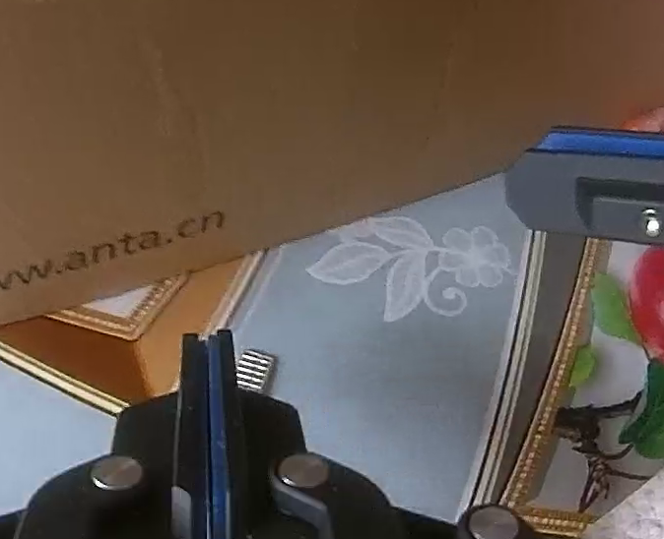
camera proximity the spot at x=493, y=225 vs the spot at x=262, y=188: the spot at x=262, y=188
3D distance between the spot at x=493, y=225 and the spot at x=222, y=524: 0.137 m
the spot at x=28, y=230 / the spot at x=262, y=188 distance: 0.058 m
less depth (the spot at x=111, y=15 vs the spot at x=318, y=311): the spot at x=111, y=15
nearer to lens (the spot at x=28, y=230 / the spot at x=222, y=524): the spot at x=222, y=524
